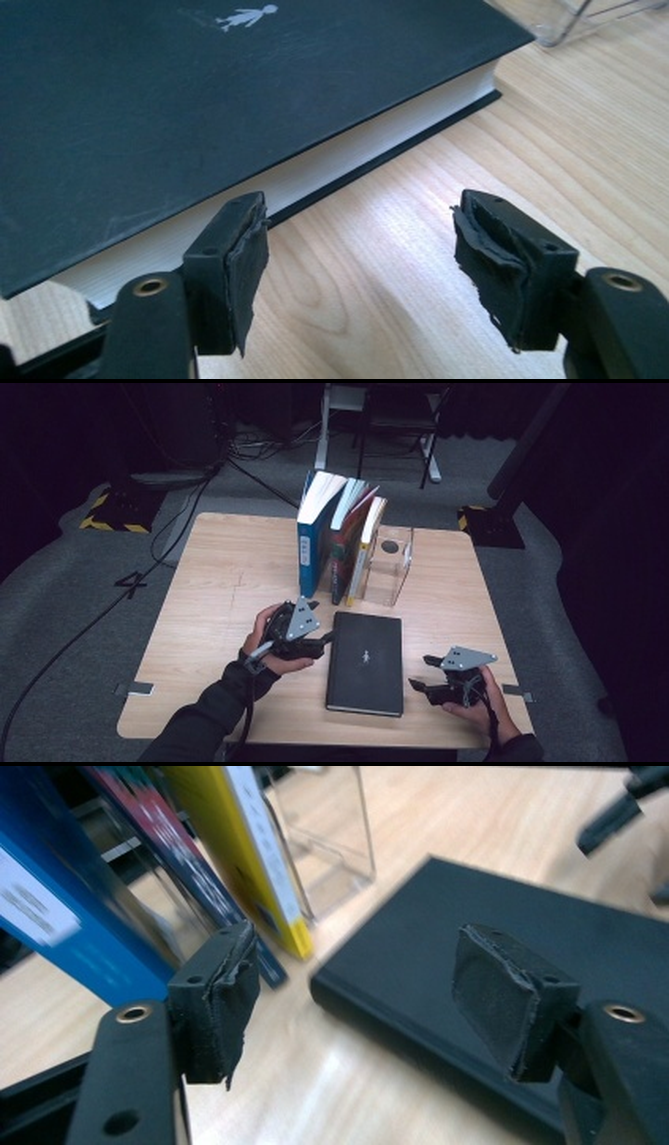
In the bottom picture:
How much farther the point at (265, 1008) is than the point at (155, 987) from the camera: 6.2 centimetres.
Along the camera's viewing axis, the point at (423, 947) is 21.9 centimetres out.
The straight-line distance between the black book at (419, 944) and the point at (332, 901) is 12.4 centimetres.
